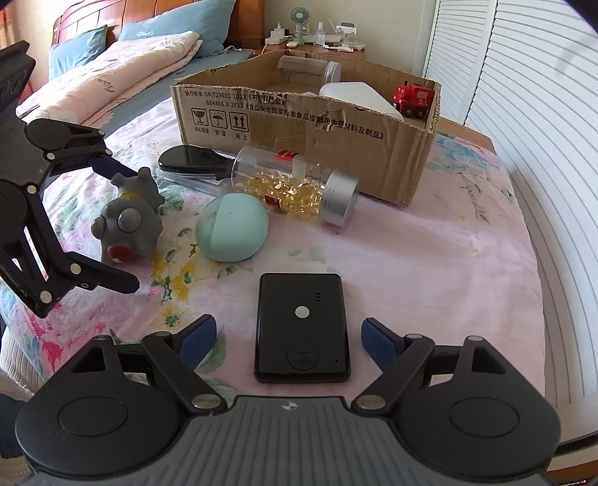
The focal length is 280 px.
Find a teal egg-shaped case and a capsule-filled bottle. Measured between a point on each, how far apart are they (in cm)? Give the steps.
Teal egg-shaped case: at (232, 228), depth ≈ 18.0 cm
Capsule-filled bottle: at (292, 185), depth ≈ 19.8 cm
Gap across the image ≈ 5.1 cm
Depth gap = 19.8 − 18.0 = 1.8 cm
Distance = √(gap across the image² + depth gap²) = √(5.1² + 1.8²) = 5.4 cm
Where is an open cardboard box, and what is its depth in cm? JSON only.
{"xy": [299, 123], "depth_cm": 20.8}
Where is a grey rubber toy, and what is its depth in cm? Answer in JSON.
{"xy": [129, 221], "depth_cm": 16.7}
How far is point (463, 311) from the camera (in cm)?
16.4
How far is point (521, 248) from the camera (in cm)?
19.8
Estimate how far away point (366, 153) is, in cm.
20.1
